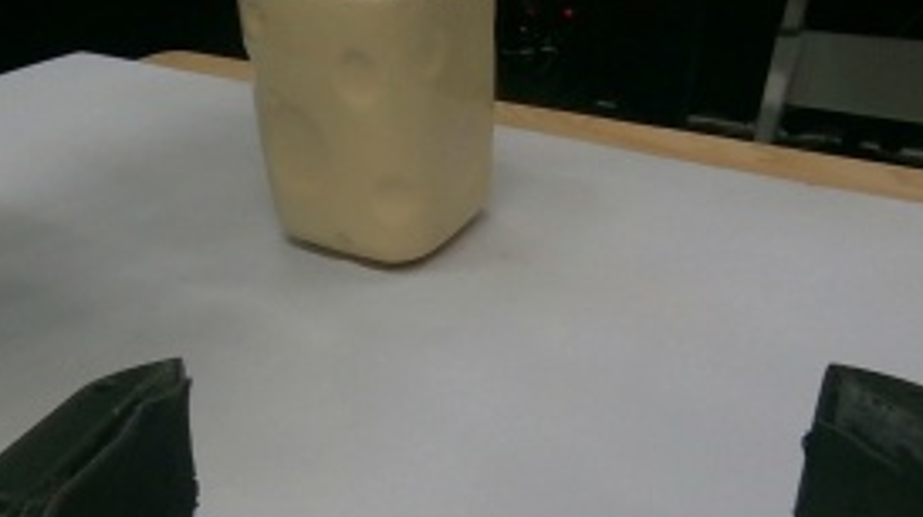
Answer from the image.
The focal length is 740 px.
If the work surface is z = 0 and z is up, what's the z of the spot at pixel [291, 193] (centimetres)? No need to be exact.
about 3 centimetres
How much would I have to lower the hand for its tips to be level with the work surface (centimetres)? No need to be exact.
about 9 centimetres
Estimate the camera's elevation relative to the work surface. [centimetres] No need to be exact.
about 16 centimetres
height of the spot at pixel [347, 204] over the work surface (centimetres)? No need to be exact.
about 3 centimetres
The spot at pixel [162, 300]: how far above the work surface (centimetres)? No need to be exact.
about 0 centimetres
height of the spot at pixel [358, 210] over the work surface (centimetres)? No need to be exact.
about 3 centimetres
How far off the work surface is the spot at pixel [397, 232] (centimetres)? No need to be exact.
about 2 centimetres
